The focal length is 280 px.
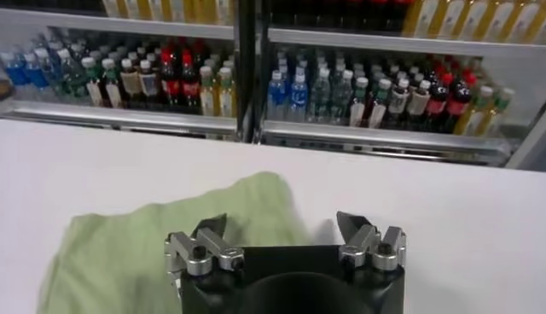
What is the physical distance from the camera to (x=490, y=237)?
0.225 meters

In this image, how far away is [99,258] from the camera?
0.194 meters

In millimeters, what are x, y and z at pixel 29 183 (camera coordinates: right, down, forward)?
(-214, 20, 243)

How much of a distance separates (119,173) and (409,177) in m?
0.275

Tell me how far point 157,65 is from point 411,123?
0.966 meters

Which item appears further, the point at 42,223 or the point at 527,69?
the point at 527,69

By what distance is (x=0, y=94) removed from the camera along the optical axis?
1068 millimetres

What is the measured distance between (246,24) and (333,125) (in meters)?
0.467

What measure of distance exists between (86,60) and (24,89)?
0.305 m

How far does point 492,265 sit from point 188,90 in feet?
3.324

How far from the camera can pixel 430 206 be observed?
0.813 feet

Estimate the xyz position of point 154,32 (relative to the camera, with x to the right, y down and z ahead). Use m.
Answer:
(-0.397, -0.416, 0.918)

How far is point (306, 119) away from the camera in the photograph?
3.533ft

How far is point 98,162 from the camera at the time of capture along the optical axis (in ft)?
0.876

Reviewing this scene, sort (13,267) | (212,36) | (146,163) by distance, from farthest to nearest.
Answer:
1. (212,36)
2. (146,163)
3. (13,267)

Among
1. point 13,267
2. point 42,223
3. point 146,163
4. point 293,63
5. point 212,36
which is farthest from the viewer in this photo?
point 293,63

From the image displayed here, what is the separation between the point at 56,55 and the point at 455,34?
136.4cm

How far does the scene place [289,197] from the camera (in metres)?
0.246

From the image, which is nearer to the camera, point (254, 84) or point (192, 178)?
point (192, 178)

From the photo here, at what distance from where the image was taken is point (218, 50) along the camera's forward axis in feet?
3.707

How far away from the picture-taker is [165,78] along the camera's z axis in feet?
3.335

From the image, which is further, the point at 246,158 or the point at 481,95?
the point at 481,95

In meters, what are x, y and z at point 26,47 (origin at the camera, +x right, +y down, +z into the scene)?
(-0.977, -0.443, 1.101)
